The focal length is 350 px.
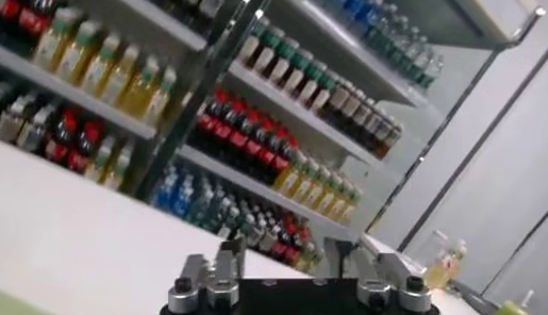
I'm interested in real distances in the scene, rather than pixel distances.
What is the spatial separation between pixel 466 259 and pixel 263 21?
108.28 inches

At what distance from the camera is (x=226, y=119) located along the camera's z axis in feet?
4.409

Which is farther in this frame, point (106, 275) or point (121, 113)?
point (121, 113)

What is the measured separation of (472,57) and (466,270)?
7.198ft

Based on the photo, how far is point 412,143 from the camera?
5.293ft

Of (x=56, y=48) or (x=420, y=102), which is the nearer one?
(x=56, y=48)

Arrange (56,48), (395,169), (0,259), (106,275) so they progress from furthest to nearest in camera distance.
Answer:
(395,169)
(56,48)
(106,275)
(0,259)

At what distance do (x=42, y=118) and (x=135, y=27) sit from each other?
1.663ft

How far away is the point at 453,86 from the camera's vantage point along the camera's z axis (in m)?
1.569

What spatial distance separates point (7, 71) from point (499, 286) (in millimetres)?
3889

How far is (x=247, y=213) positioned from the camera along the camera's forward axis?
1.533 m

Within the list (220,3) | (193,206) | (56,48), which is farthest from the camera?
(193,206)

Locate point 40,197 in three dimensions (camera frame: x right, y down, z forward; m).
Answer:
(-0.295, 0.050, 0.433)

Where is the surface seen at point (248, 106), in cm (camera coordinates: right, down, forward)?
(-10.6, -20.8, 145.2)

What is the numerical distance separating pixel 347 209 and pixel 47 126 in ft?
4.141

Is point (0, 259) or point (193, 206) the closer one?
point (0, 259)

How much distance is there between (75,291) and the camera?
344 mm

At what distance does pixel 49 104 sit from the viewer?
1268 millimetres

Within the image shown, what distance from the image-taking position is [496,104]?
8.445 feet

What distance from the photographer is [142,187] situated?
1227 millimetres

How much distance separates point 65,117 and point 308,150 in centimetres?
110.3

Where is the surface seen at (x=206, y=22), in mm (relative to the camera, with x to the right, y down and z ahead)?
(-237, -474, 1237)

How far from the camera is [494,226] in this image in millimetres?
2961
